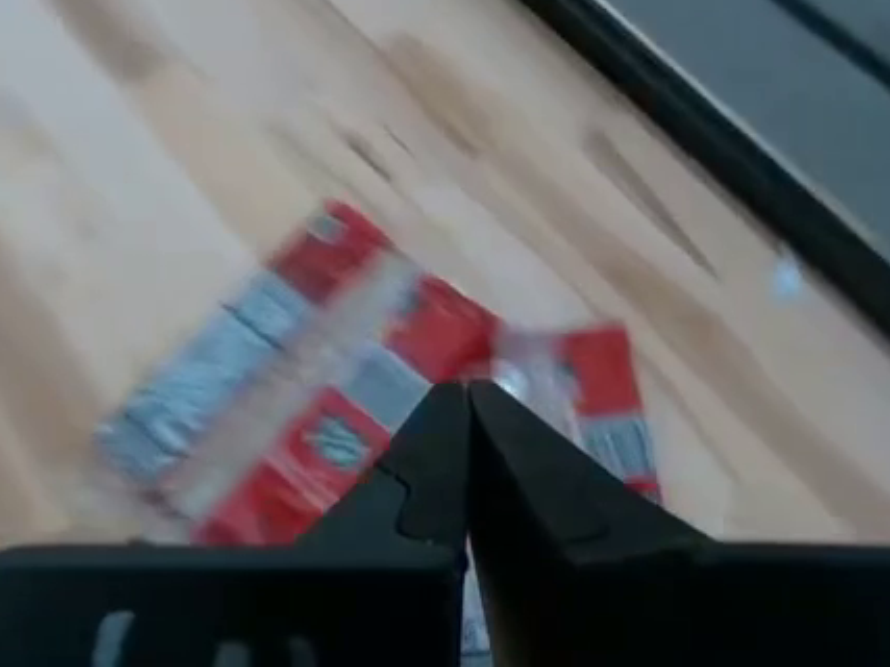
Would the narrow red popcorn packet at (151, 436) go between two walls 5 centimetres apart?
yes
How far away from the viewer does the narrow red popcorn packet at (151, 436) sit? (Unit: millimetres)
299 millimetres
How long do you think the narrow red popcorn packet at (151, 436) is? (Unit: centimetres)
16.5 centimetres
